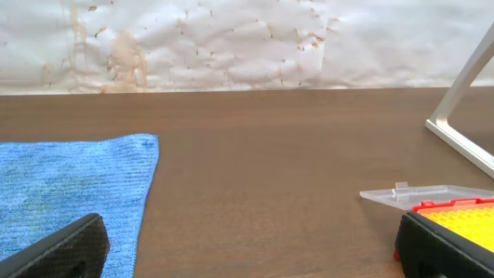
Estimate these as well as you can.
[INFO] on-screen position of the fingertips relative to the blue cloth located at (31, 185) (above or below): below
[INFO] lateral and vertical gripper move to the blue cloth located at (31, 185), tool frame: 26.2 cm to the left, 14.9 cm down
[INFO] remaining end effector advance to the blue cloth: 19.1 cm
